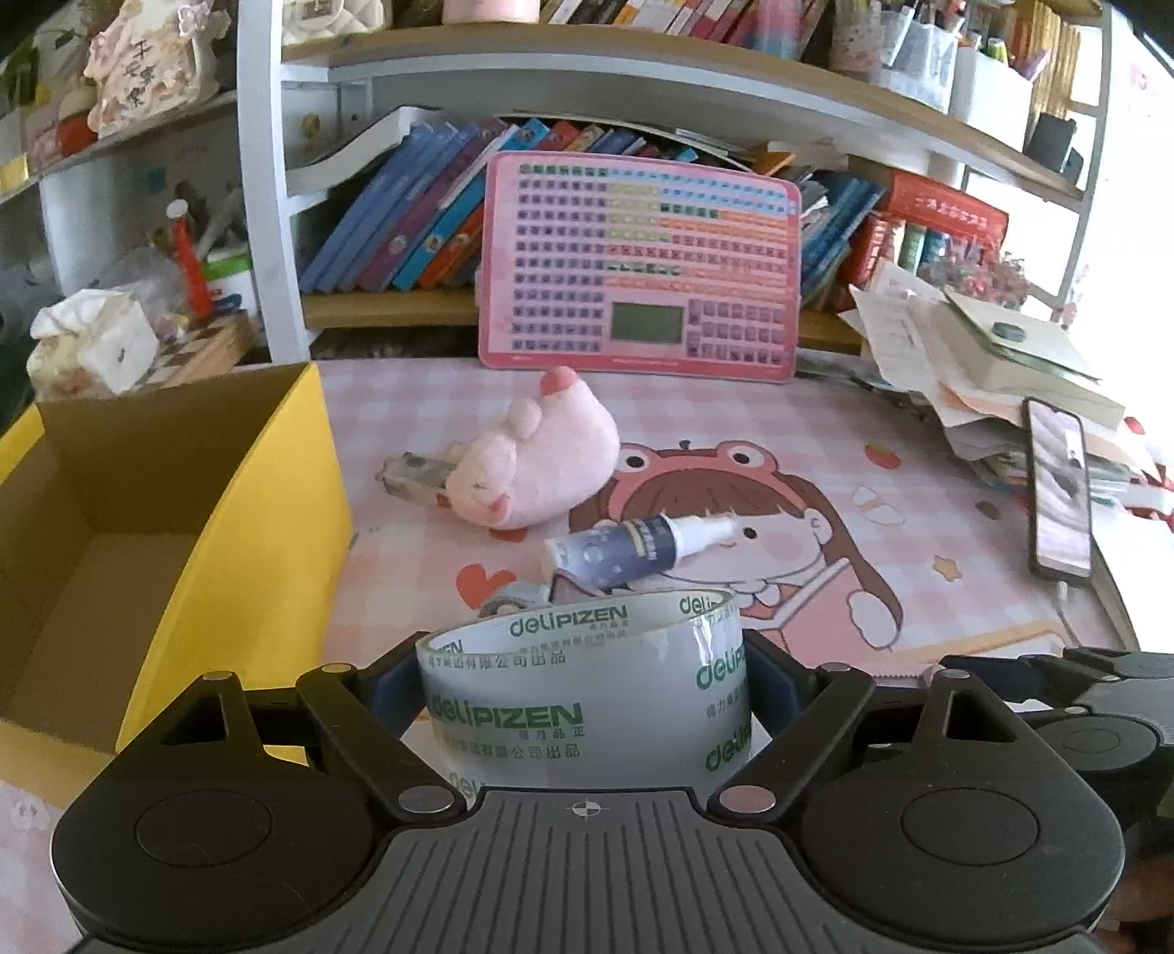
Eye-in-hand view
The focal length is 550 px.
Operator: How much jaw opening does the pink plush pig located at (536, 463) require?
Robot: 65 mm
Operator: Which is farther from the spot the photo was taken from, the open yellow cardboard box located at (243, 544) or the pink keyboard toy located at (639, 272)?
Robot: the pink keyboard toy
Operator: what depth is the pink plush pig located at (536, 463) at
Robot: 307 mm
